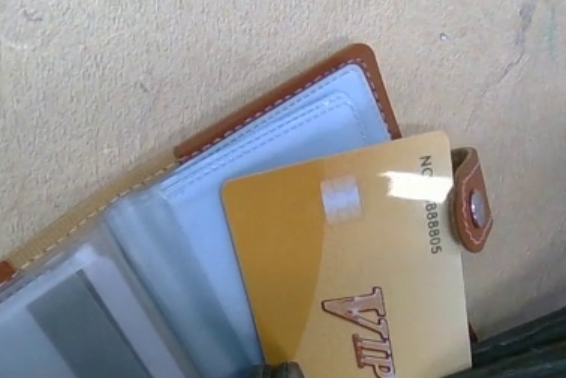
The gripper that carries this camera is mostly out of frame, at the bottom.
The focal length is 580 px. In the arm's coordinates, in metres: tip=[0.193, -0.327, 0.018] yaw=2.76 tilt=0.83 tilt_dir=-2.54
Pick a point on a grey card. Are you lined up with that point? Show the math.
Grey card: pixel (105, 348)
Going straight down, the gripper lands at: (259, 368)
Offset right in the picture ~ -0.042 m
Offset up in the picture ~ 0.016 m
Picture right, in the arm's axes = (cos(yaw), sin(yaw)) = (cos(2.76), sin(2.76)) = (-0.928, 0.372)
Picture up, in the arm's axes = (-sin(yaw), cos(yaw)) = (-0.372, -0.928)
Move = offset right * picture right + offset up * picture up = -0.042 * (-0.928, 0.372) + 0.016 * (-0.372, -0.928) = (0.033, -0.030) m
New position = tip + move = (0.193, -0.327) + (0.033, -0.030) = (0.226, -0.357) m
Length of the move = sqrt(0.033**2 + (-0.030)**2) = 0.045 m
Lined up (within 0.02 m)? 0.045 >= 0.02, so no
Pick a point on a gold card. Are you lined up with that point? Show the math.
Gold card: pixel (358, 302)
Going straight down, the gripper lands at: (259, 368)
Offset right in the picture ~ 0.018 m
Offset up in the picture ~ 0.020 m
Picture right, in the arm's axes = (cos(yaw), sin(yaw)) = (cos(2.76), sin(2.76)) = (-0.928, 0.372)
Picture up, in the arm's axes = (-sin(yaw), cos(yaw)) = (-0.372, -0.928)
Move = offset right * picture right + offset up * picture up = 0.018 * (-0.928, 0.372) + 0.020 * (-0.372, -0.928) = (-0.024, -0.012) m
New position = tip + move = (0.193, -0.327) + (-0.024, -0.012) = (0.169, -0.339) m
Length of the move = sqrt((-0.024)**2 + (-0.012)**2) = 0.027 m
Lined up (within 0.02 m)? 0.027 >= 0.02, so no
